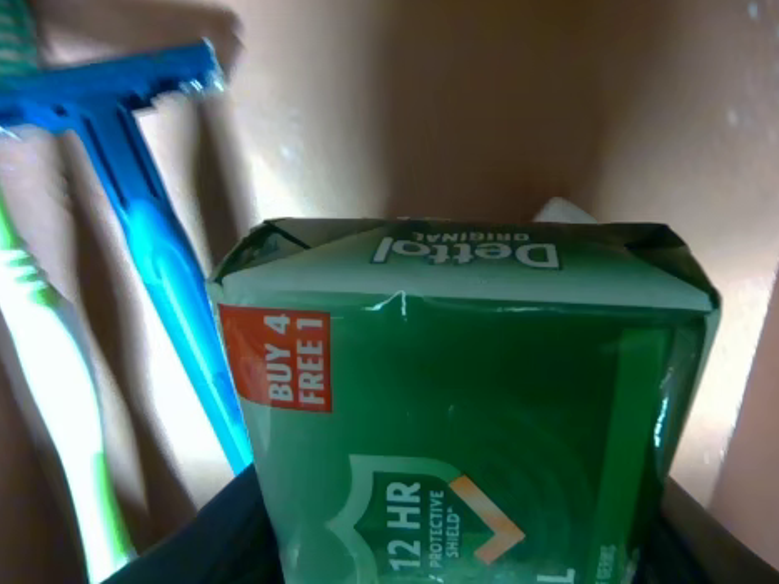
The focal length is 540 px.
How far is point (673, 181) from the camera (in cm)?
11.6
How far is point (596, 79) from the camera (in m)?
0.107
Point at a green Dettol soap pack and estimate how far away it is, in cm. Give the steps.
Position in the image: (464, 419)
Edges: (241, 401), (693, 401)
Apparent span = 693 - 241 = 452 px
Real span ≈ 5.0 cm
Depth = focal length × real span / apparent span = 540 × 5.0 / 452 = 6.0 cm
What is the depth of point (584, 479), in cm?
6.1
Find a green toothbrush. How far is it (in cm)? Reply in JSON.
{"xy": [22, 284], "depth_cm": 10.1}
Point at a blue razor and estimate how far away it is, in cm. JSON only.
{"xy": [149, 234], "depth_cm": 9.3}
